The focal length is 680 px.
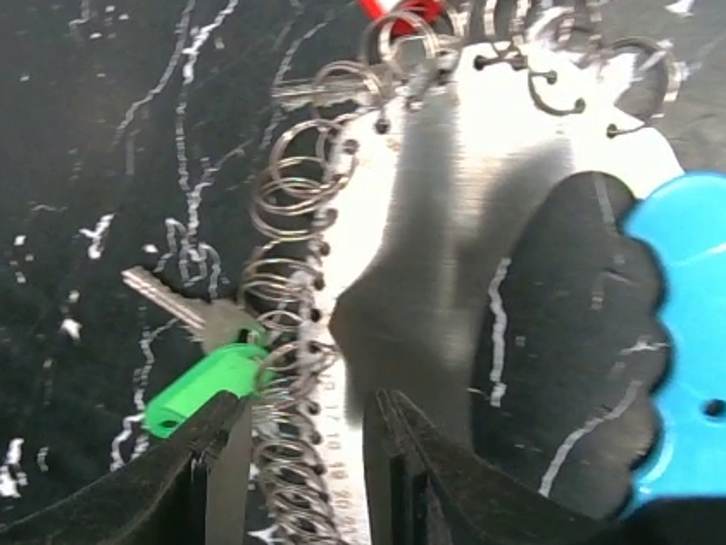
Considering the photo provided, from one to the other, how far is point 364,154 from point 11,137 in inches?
4.67

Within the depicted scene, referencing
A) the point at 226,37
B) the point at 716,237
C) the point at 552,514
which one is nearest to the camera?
the point at 552,514

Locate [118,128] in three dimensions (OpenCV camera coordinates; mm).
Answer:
(-75, -44, 206)

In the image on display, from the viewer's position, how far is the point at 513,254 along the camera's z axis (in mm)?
184

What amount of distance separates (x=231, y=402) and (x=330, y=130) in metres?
0.090

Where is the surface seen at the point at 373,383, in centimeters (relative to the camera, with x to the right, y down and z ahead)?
(0.3, 3.3, 19.9)

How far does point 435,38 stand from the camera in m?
0.180

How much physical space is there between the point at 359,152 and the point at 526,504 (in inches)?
4.97

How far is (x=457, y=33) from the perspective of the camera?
0.585 ft

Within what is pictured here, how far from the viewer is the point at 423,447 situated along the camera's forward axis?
103 millimetres

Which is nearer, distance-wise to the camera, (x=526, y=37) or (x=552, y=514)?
(x=552, y=514)

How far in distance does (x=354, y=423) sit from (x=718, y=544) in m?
0.172

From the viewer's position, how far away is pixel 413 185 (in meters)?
0.187

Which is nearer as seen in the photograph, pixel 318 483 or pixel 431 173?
pixel 431 173

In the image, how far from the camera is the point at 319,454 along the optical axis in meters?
0.207

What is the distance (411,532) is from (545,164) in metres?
0.108

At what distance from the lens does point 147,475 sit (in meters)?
0.089

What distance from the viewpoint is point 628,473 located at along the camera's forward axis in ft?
0.609

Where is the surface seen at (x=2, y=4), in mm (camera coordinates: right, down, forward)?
(-113, -84, 209)

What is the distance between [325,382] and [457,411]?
0.132 feet

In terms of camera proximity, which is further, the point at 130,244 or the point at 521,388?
the point at 130,244

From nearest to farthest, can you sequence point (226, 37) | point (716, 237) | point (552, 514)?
point (552, 514), point (716, 237), point (226, 37)

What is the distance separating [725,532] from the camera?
0.034 meters
